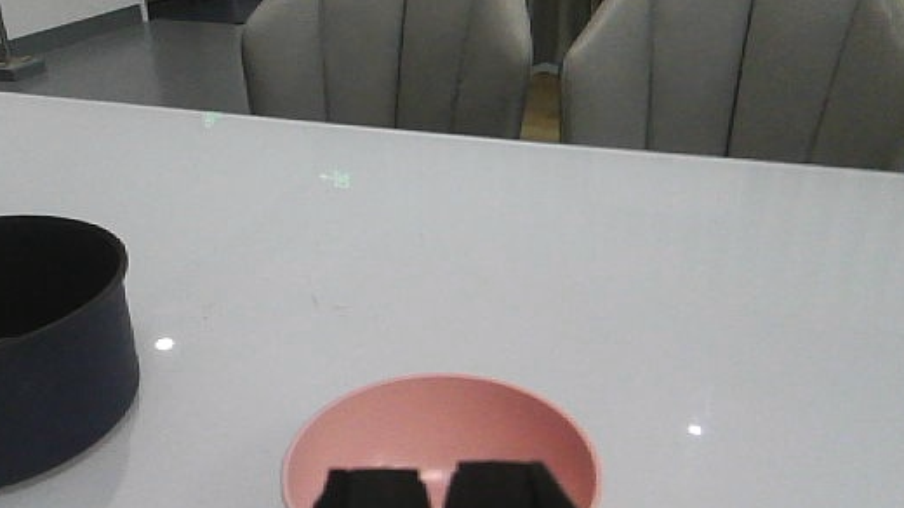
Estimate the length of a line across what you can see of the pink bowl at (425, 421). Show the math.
Real span: about 13.7 cm
Edge pixels: (286, 456), (588, 441)
Span in the image = sqrt((588 - 286)^2 + (456 - 441)^2) = 302 px
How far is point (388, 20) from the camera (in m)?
1.41
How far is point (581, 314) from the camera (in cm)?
59.4
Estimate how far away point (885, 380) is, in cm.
52.2
